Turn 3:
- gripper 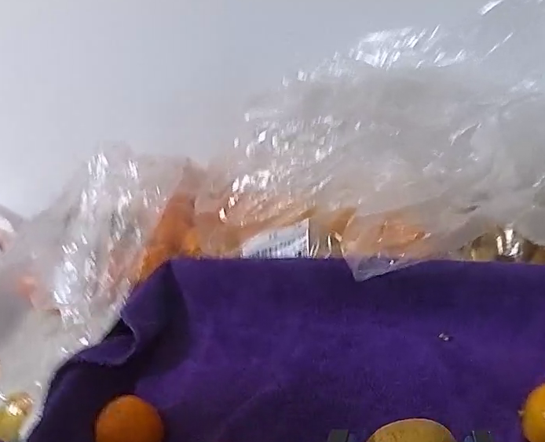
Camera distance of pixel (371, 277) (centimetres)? 26.3 centimetres
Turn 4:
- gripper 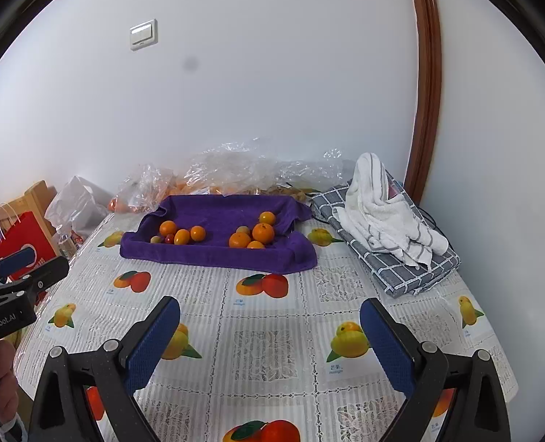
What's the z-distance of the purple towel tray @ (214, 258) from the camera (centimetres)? 37.7 centimetres
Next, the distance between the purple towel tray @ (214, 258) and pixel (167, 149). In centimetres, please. 42.1 centimetres
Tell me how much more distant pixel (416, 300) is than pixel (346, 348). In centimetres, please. 5.6 centimetres
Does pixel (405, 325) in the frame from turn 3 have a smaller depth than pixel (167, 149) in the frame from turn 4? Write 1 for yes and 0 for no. 1
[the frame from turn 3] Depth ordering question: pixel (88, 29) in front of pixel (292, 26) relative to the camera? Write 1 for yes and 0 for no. 0
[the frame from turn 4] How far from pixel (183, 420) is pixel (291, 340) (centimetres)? 17.5 centimetres
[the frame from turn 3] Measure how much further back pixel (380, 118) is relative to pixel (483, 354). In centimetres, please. 8.8 centimetres
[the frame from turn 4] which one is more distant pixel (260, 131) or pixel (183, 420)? pixel (260, 131)
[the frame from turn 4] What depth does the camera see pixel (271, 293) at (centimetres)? 33.5 centimetres
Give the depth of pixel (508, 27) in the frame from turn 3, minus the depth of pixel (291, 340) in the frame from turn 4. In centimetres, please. -4.3 centimetres
